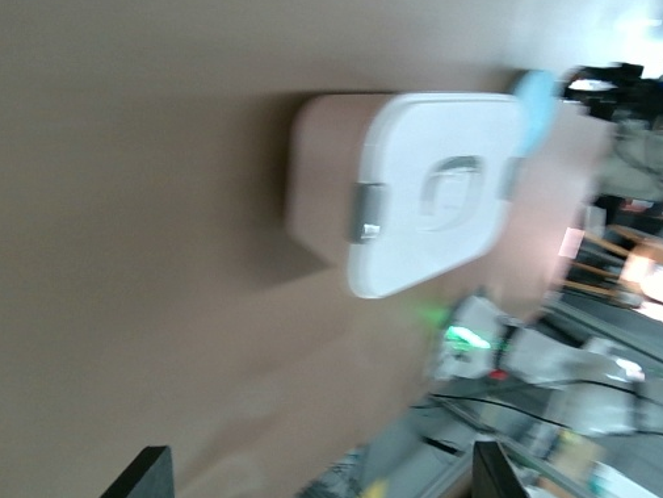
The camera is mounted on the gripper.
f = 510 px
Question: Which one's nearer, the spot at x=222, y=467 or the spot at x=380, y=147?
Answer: The spot at x=380, y=147

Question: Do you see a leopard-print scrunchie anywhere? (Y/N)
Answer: N

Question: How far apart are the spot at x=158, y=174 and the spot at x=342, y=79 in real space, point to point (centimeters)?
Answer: 26.7cm

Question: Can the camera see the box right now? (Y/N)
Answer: Y

